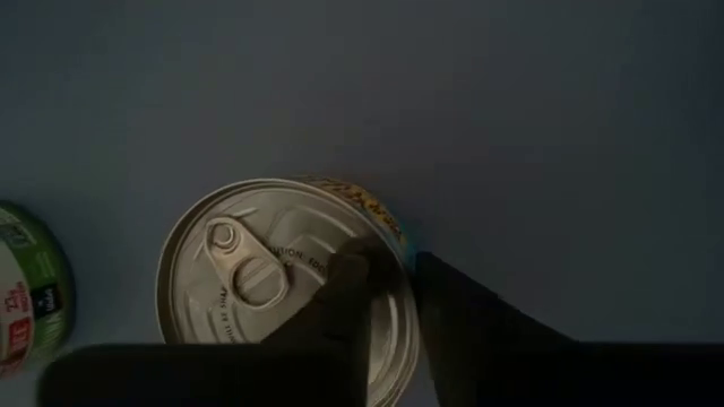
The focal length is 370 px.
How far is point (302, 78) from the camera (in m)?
0.128
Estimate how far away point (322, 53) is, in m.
0.125
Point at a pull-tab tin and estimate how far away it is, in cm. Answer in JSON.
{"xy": [283, 284], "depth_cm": 10.2}
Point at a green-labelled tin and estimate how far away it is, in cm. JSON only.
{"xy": [28, 284], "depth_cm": 15.5}
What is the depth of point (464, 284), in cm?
8.2
